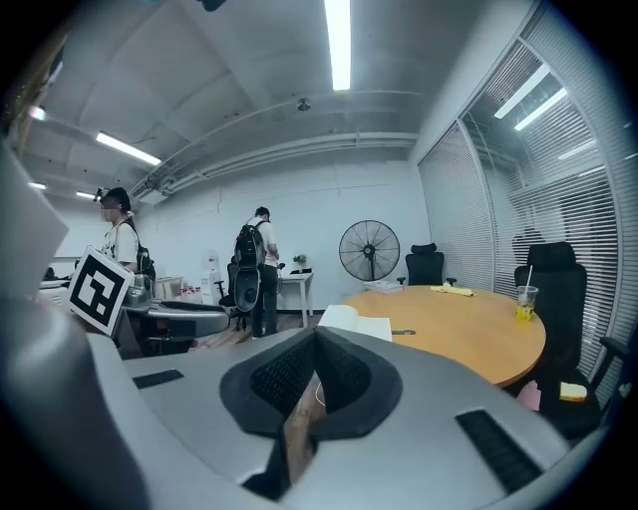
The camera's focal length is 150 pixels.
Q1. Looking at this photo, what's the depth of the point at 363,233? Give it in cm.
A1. 191.7 centimetres

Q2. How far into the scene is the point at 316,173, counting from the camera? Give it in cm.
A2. 249.8 centimetres

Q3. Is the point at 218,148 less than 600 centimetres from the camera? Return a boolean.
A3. True

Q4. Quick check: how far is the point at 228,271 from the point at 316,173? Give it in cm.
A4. 234.7 centimetres

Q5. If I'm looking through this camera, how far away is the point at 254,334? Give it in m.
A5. 1.727 metres

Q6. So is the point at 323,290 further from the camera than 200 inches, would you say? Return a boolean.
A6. False

